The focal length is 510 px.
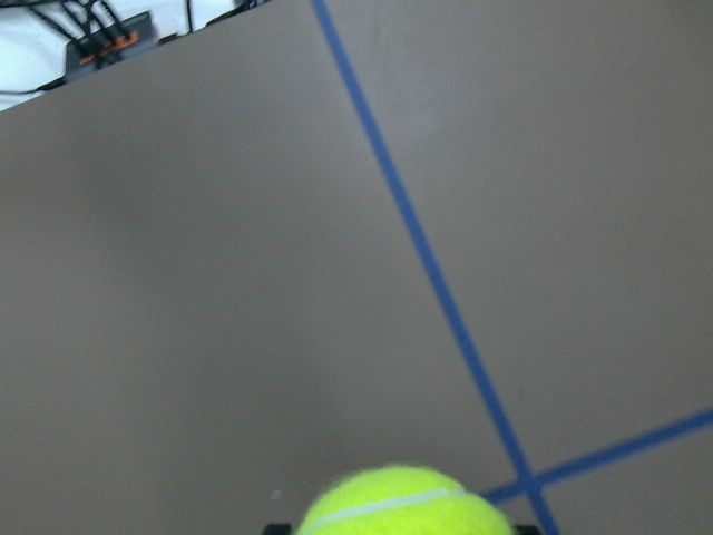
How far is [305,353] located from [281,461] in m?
0.078

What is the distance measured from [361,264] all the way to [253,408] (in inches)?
5.21

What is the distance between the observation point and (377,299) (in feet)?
1.249

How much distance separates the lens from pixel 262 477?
36.6 cm

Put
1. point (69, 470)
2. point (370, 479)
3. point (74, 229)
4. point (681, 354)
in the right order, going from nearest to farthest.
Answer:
point (370, 479) < point (681, 354) < point (69, 470) < point (74, 229)

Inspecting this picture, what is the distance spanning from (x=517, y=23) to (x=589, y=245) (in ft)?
0.587

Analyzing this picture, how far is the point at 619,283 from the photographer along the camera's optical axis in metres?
0.364

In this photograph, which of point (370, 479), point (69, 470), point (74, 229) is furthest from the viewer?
point (74, 229)

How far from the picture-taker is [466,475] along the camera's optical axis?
0.353m

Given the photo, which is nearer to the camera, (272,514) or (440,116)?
(272,514)

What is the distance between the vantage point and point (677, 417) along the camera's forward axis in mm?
346

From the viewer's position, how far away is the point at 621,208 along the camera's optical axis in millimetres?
372

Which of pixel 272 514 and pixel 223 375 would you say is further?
pixel 223 375

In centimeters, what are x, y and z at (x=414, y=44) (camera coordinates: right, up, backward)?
(4.6, 17.4, -40.3)

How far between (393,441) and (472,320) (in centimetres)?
10.3

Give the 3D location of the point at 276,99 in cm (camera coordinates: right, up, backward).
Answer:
(-6.4, 13.4, -41.4)

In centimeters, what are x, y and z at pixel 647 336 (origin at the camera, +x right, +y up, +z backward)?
(20.3, -4.9, -35.7)

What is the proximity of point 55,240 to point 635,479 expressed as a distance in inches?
18.47

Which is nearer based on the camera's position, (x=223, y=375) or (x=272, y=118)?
(x=223, y=375)

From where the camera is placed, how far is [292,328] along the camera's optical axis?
38.5cm

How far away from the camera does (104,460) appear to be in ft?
1.252

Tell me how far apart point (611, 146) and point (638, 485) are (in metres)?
0.237

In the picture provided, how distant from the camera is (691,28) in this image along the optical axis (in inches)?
14.92
